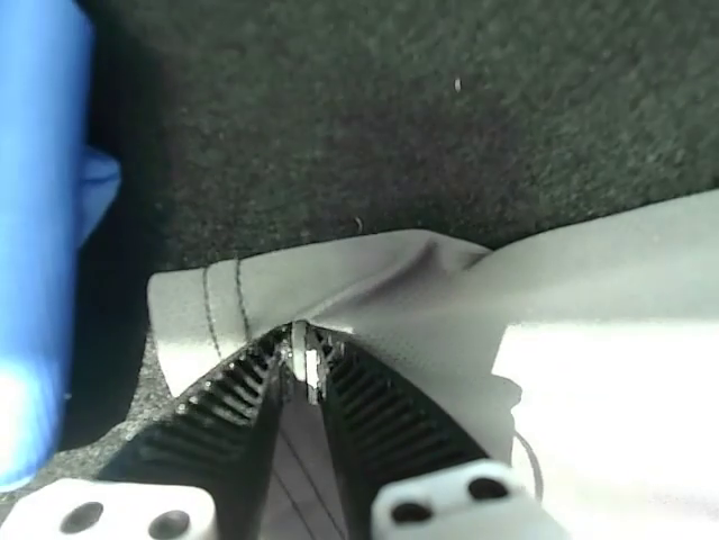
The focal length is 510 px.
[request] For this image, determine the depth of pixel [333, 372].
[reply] 11.1 cm
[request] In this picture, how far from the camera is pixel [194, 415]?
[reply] 9.5 cm
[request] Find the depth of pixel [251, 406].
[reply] 10.0 cm
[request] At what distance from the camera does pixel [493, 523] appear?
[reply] 7.1 cm
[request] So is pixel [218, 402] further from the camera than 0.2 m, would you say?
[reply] No
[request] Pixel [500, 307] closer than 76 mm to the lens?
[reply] No
